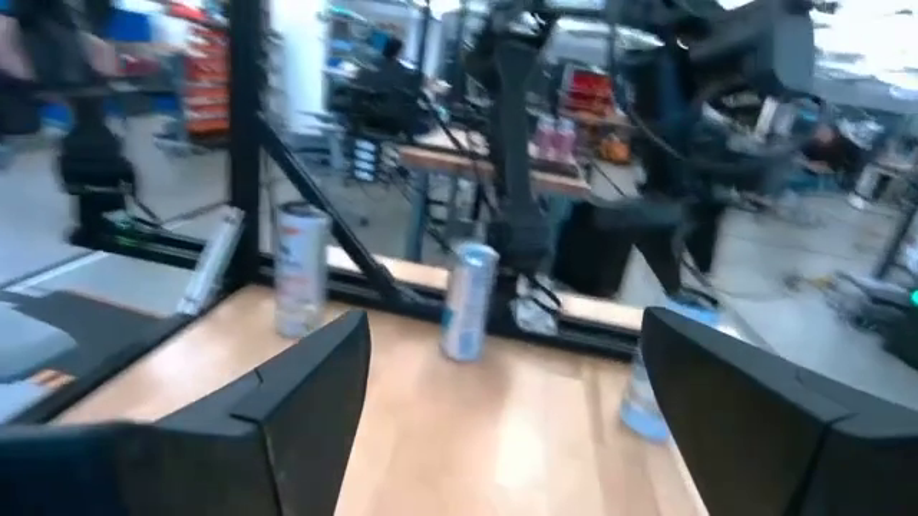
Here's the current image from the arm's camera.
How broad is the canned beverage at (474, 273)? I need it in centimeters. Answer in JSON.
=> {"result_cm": 4.8}
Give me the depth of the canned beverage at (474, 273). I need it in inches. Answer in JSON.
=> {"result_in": 20.5}
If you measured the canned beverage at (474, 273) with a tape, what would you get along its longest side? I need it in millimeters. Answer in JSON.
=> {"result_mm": 143}
